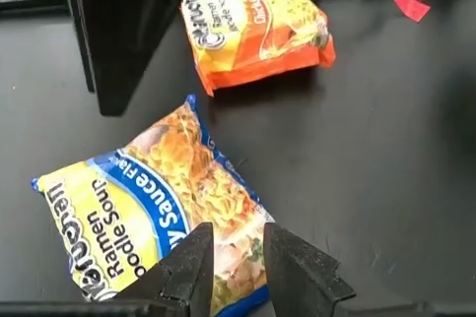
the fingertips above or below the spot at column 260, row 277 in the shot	above
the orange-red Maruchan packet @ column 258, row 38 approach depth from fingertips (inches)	7
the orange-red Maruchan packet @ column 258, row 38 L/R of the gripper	right
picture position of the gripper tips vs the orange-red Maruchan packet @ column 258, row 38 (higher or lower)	lower
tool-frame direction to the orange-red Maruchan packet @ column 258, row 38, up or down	up
